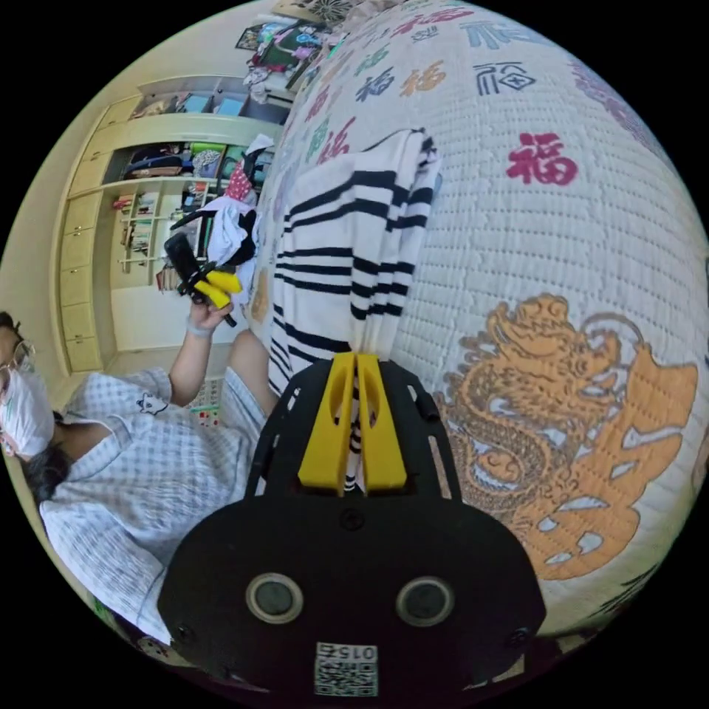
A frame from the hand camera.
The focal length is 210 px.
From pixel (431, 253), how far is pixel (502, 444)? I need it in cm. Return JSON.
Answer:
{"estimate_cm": 15.2}
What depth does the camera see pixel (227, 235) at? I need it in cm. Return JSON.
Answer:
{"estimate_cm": 61.8}
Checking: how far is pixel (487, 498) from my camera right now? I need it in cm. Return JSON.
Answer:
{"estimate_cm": 11.5}
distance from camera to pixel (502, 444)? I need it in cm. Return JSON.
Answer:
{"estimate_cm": 11.0}
